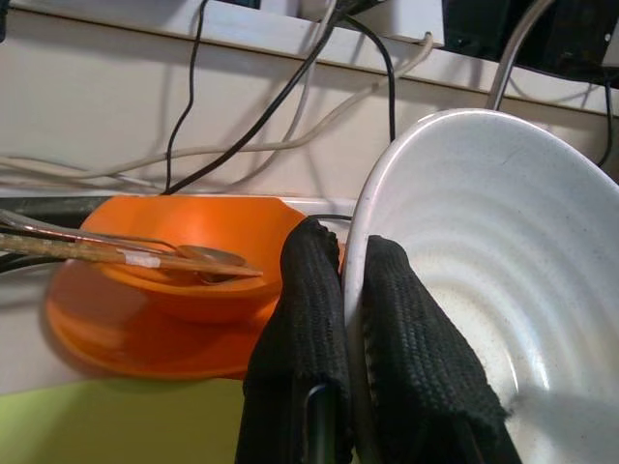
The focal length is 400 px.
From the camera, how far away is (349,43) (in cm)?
42.6

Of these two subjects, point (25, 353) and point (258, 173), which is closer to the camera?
point (25, 353)

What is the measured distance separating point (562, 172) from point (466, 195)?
0.039m

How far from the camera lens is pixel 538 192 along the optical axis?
0.162m

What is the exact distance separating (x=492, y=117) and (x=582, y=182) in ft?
0.170

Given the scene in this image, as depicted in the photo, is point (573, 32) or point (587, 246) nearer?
point (587, 246)

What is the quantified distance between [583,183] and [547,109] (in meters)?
0.516

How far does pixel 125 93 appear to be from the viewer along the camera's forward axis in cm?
39.0

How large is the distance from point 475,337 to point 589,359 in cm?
4.7

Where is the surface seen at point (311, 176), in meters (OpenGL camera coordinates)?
(-0.001, 0.077, -0.503)

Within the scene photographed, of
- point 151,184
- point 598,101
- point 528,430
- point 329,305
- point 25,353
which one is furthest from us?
point 598,101

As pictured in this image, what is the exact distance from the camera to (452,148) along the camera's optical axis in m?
0.143

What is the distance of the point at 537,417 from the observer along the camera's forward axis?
156 mm

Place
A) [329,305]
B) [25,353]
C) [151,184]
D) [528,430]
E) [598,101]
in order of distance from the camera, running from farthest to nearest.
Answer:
[598,101]
[151,184]
[25,353]
[528,430]
[329,305]

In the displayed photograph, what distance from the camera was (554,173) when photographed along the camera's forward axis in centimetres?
15.6

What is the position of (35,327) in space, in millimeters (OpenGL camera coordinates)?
(-186, -61, -260)

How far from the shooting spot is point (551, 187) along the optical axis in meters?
0.160

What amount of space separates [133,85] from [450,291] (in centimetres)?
37.3

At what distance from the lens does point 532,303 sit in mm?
171

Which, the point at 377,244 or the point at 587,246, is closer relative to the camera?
the point at 377,244

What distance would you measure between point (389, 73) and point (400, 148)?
322 millimetres

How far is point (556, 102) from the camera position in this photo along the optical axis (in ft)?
1.786

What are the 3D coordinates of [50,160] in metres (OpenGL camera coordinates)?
(-0.268, 0.077, -0.395)
